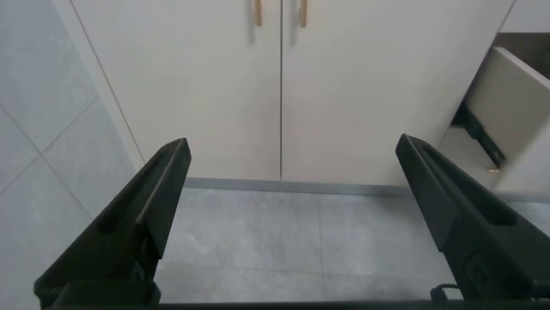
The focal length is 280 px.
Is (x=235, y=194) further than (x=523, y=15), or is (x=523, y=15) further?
(x=235, y=194)

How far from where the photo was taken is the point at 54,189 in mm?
580

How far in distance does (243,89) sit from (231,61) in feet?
0.246

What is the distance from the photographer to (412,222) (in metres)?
0.919

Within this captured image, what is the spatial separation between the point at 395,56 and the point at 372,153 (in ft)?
0.958

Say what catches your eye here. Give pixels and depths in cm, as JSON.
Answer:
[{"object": "cabinet doors", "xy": [284, 77], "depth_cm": 65.2}]

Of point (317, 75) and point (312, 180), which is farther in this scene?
point (312, 180)

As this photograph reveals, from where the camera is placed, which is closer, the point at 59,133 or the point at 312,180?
the point at 59,133

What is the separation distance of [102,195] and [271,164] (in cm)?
46.8

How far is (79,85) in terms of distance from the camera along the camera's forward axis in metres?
0.635

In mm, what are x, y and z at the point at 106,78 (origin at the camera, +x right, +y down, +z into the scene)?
(-406, -190, 672)

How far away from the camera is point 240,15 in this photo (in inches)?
22.05

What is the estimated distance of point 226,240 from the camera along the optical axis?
0.890 m

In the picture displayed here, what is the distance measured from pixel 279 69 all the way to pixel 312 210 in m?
0.515

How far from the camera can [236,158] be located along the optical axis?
84.5cm

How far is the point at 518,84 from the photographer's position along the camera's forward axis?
52.1cm

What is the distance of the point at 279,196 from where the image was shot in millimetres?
1004

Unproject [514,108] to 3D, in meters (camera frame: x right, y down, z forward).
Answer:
(0.463, -0.095, 0.534)
